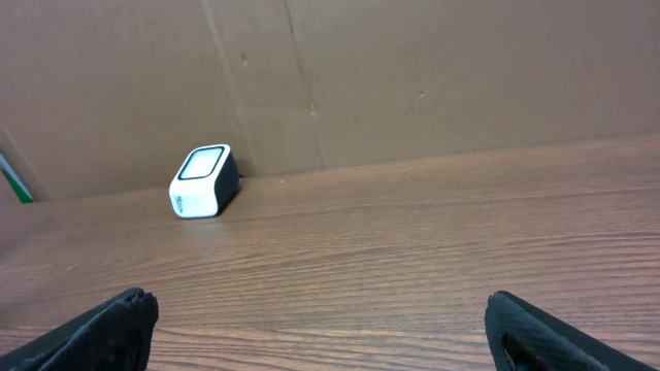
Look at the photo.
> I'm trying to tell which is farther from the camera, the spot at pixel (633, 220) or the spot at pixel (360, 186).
spot at pixel (360, 186)
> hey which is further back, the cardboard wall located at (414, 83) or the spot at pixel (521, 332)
cardboard wall located at (414, 83)
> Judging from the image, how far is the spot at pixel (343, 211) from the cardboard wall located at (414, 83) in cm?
24.7
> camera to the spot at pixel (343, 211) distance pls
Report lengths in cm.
49.7
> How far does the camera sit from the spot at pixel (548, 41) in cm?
48.9
